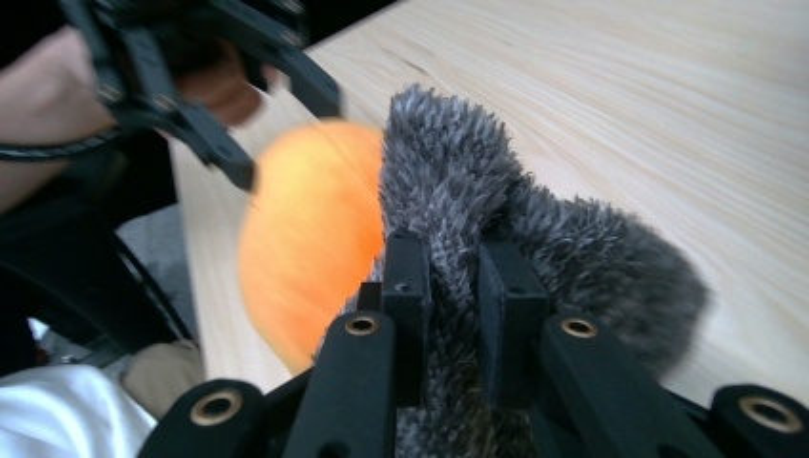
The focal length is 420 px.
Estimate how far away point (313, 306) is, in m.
0.134
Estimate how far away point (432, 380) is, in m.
0.085
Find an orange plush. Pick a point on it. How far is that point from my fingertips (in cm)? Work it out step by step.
Where the fingertips would meet: pixel (437, 253), depth ~ 11.2 cm
Orange plush: pixel (310, 249), depth ~ 13.1 cm
Ahead = object depth - fingertip depth = 13.1 - 11.2 = 1.9 cm
Right of the fingertips ~ -3.9 cm
Down from the fingertips ~ 0.0 cm
Distance = sqrt(ahead**2 + right**2 + down**2) = sqrt(1.9**2 + (-3.9)**2 + 0.0**2) = 4.3 cm
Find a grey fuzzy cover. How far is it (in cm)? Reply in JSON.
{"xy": [458, 191], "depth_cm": 9.4}
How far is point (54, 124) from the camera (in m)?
0.283
